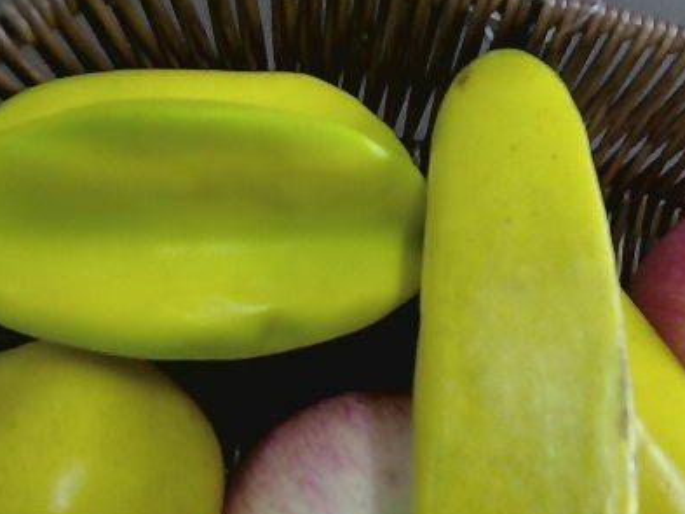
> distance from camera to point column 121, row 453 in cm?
15.3 centimetres
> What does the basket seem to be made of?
Brown wicker
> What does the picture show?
It shows a brown woven basket holding yellow, green and pinkish fruit, seen up close.
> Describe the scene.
A close-up view shows several pieces of fruit in a brown woven basket. A yellow-green ridged starfruit lies on the left beside a yellow banana pointing upward. A round yellow fruit and parts of pinkish-red fruits are visible around them.
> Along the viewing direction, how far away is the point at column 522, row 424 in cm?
13.0 centimetres
